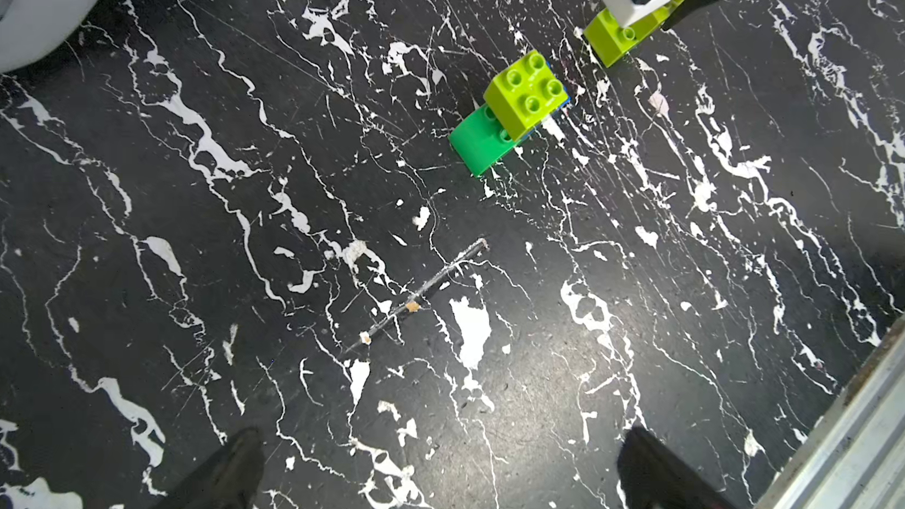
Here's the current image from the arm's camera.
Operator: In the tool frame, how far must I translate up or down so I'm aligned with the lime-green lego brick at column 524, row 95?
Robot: Up by 65mm.
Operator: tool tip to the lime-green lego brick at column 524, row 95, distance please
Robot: 165mm.
